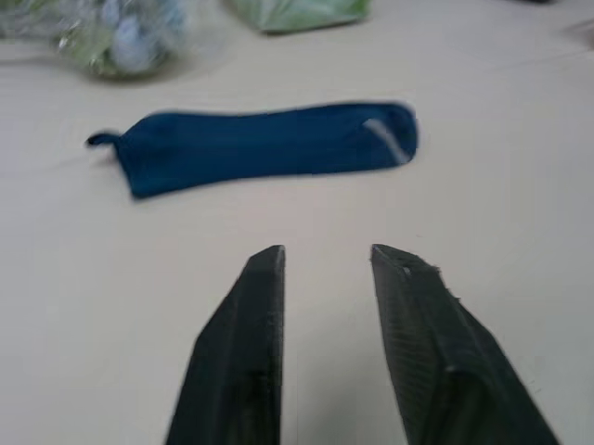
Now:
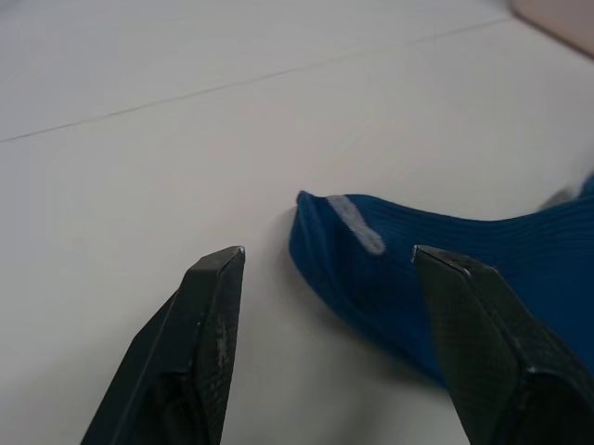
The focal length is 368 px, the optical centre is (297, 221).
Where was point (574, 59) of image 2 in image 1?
out of view
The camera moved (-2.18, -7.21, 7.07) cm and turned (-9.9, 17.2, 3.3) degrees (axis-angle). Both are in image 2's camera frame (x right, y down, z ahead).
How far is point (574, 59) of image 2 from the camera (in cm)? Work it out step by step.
In image 1: out of view, so can't triangulate
Depth ≈ 30.3 cm
